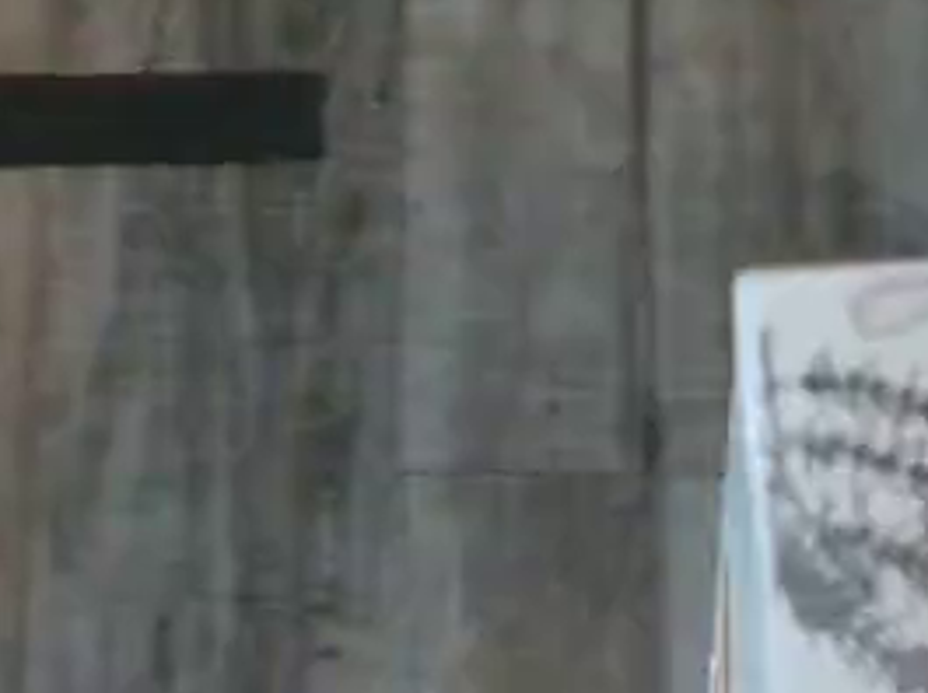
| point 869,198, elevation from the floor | 0.0cm |
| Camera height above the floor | 41.7cm |
